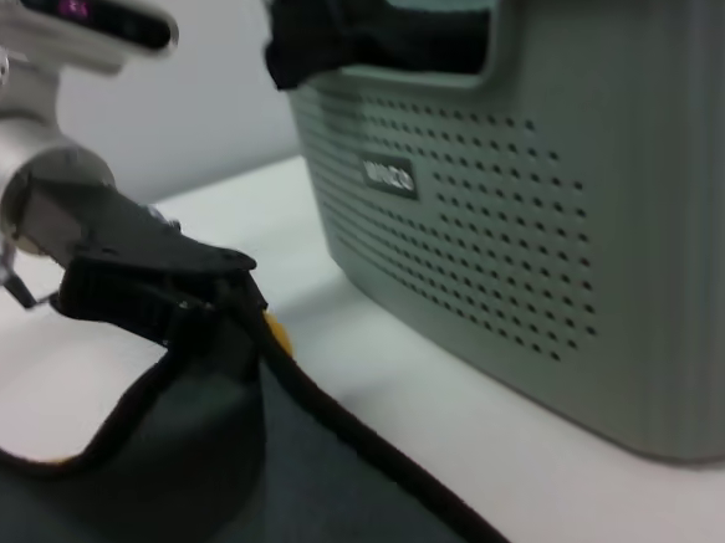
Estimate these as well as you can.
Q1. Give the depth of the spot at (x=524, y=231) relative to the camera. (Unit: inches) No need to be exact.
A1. About 13 in.

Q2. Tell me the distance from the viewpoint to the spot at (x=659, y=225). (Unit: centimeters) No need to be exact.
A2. About 29 cm.

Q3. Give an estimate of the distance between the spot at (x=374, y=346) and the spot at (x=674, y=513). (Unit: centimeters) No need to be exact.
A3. About 21 cm.

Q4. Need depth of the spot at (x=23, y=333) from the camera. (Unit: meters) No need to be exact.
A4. About 0.60 m.

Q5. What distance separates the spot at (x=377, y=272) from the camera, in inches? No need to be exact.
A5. About 19 in.

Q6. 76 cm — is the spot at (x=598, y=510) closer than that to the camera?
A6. Yep.

